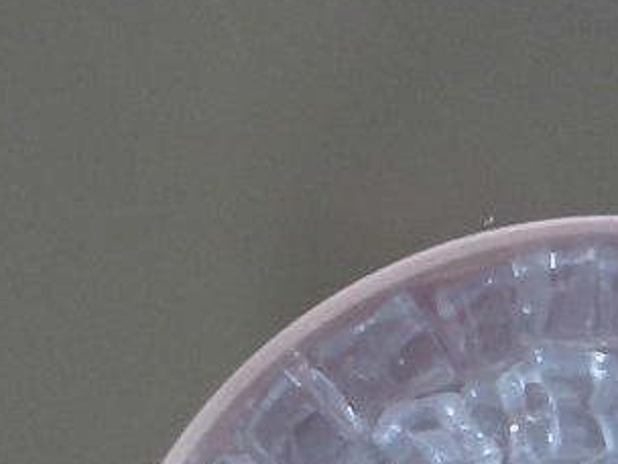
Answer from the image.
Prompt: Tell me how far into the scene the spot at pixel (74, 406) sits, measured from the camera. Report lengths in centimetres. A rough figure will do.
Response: 28 centimetres.

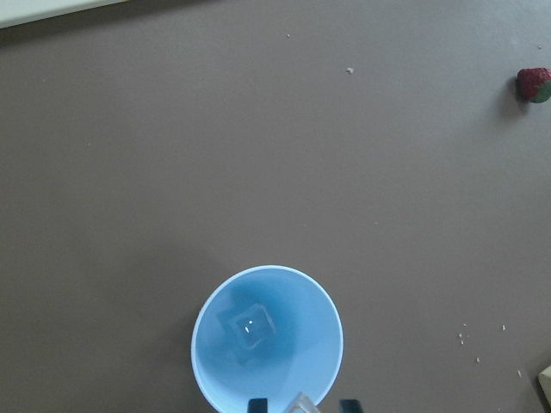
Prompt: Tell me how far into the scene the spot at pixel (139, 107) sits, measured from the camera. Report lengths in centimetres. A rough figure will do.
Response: 28 centimetres.

